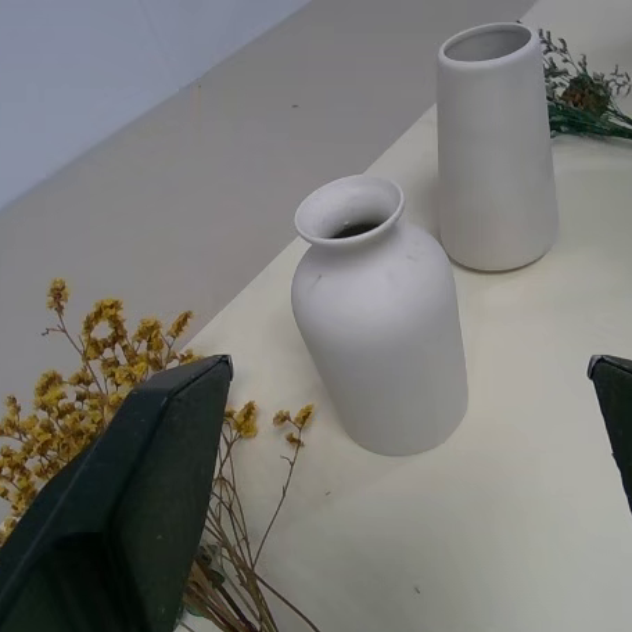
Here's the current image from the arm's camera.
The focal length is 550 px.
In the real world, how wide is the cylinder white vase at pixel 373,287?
7.0 cm
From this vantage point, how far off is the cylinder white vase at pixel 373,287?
21.6 cm
